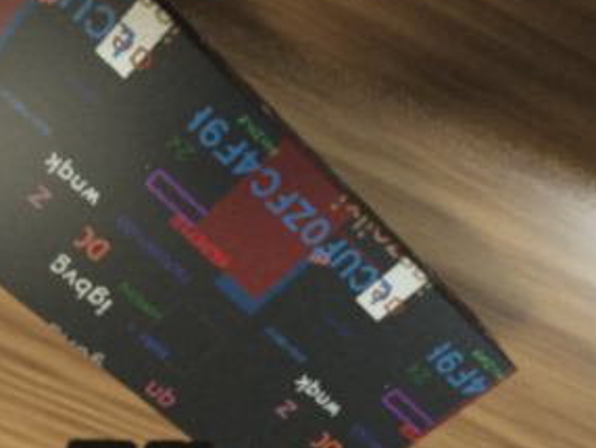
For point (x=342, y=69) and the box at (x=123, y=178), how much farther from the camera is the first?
40 mm.
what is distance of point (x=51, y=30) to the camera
183 mm.
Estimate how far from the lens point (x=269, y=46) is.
233 mm.
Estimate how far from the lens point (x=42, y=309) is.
211 mm.
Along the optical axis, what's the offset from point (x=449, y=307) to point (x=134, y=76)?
-39 mm.
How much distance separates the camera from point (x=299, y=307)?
223 mm.
